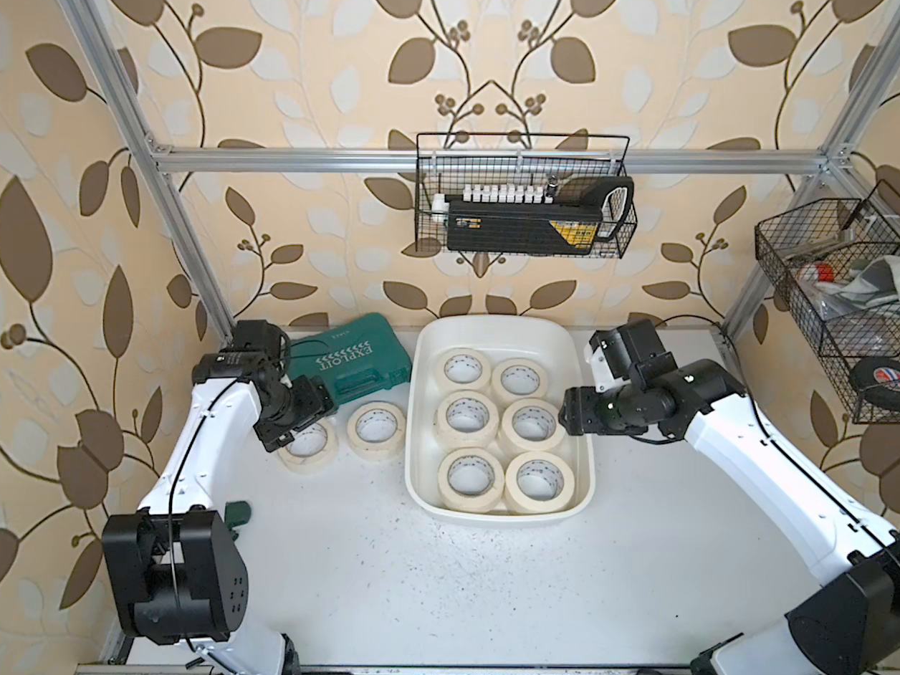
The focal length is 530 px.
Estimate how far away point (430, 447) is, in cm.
103.1
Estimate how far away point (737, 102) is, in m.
0.878
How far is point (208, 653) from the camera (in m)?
0.518
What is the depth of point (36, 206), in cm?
70.5
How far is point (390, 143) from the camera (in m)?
0.931
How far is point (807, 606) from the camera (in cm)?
45.9
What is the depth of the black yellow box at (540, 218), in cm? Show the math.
Edge pixels: (540, 183), (540, 254)
Real size ~ 11.7 cm
Size in pixels = 254 - 183 = 71 px
Distance = focal length * real size / size in pixels = 530 * 11.7 / 71 = 87.3 cm
